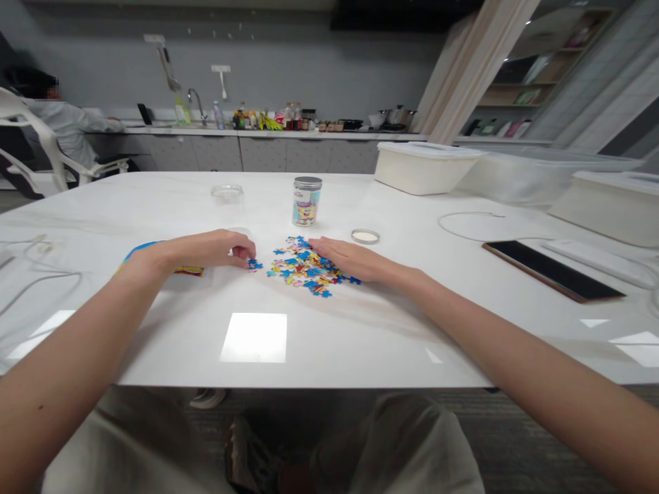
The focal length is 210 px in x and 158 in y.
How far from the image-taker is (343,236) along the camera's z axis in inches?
17.31

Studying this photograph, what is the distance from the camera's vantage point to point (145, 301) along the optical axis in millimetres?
182

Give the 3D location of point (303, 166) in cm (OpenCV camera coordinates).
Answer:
(-25.1, -99.2, 198.1)

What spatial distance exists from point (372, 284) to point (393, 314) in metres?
0.063

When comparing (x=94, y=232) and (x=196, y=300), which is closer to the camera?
(x=196, y=300)

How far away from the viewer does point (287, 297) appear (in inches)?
11.06

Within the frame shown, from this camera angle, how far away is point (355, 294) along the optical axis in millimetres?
304

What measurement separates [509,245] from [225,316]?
0.527 meters

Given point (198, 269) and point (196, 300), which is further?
point (198, 269)

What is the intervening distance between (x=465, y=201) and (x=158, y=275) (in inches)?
31.15

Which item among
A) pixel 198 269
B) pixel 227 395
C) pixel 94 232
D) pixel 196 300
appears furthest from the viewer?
pixel 227 395

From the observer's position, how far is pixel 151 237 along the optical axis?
0.357 m

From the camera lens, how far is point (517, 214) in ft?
2.106

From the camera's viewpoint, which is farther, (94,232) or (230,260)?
(94,232)

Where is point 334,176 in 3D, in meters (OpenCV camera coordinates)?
(0.010, -0.354, 0.832)

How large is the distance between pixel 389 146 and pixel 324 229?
518 millimetres

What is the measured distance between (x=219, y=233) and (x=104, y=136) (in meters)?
2.322

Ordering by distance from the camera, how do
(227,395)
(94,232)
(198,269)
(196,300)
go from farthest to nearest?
(227,395) > (94,232) > (198,269) > (196,300)

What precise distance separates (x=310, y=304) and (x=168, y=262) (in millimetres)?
181

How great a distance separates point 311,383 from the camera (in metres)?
0.197

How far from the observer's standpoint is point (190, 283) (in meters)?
0.277

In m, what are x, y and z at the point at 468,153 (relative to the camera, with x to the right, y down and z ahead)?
(0.347, -0.319, 0.631)

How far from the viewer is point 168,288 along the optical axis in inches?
10.42
